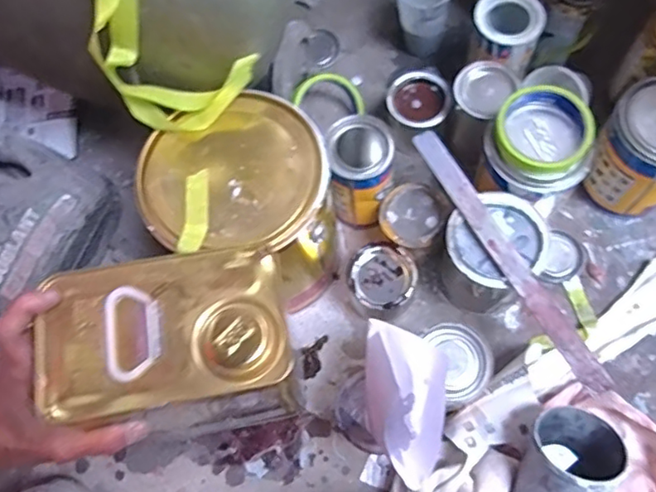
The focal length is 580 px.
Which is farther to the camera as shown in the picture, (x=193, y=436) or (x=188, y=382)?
(x=193, y=436)

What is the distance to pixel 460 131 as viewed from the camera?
701 millimetres

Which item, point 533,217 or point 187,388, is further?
point 533,217

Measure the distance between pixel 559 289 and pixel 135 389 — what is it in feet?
1.53

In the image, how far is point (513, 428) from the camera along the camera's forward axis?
1.770ft

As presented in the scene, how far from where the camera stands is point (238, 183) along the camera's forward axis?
0.50 meters

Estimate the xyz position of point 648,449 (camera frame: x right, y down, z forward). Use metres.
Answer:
(0.325, 0.206, 0.564)

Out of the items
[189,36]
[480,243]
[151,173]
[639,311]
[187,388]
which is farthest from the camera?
[639,311]

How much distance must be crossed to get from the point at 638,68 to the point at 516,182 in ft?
0.73

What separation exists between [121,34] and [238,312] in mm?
223

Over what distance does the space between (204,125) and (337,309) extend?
26.1 centimetres

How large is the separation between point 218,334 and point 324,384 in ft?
0.87

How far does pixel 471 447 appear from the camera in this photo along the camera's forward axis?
21.16 inches

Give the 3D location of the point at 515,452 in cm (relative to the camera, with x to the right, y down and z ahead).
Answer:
(18.4, 20.3, 55.7)

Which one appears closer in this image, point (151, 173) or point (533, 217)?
point (151, 173)

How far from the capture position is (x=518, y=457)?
54.7 cm

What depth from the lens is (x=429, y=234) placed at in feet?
2.00

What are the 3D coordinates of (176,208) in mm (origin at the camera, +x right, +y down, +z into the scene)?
(-126, -32, 495)

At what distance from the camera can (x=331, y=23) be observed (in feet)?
2.65

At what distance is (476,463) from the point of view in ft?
1.77

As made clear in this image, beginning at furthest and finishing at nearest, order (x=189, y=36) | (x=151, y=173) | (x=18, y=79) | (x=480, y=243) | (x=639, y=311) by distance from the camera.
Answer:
(x=18, y=79) → (x=639, y=311) → (x=480, y=243) → (x=151, y=173) → (x=189, y=36)

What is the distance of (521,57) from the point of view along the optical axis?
2.143 feet

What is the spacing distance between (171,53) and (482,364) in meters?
0.37
